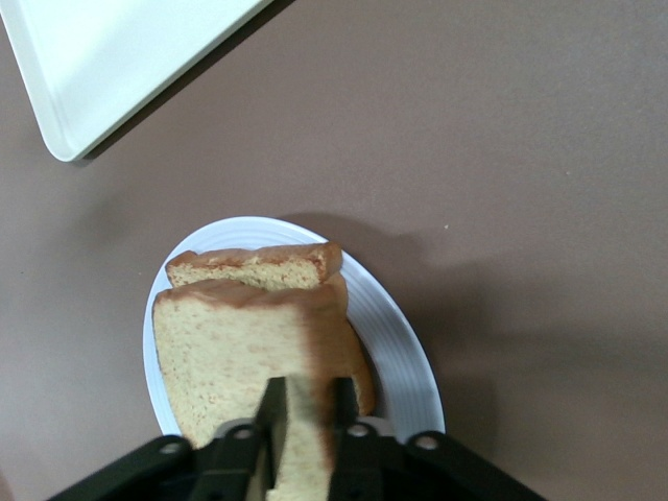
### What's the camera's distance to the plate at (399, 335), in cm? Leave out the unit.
19.1

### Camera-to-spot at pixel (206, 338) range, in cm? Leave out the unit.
19.7

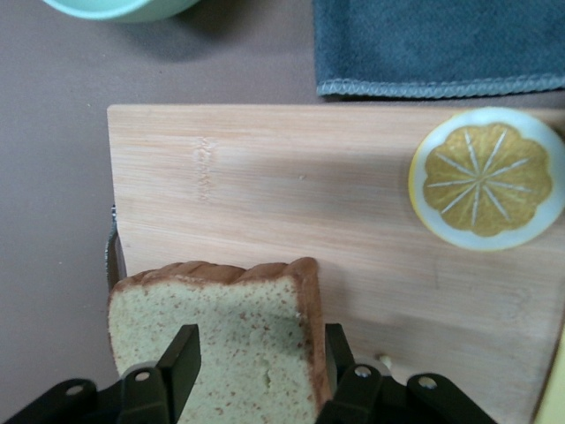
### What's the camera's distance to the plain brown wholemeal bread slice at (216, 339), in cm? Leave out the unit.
19.1

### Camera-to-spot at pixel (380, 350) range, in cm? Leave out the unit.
17.5

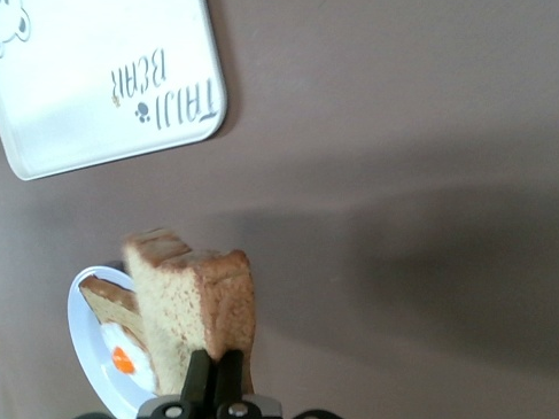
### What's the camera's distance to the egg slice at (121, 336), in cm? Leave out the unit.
44.8

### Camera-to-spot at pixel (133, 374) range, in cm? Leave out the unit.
46.2

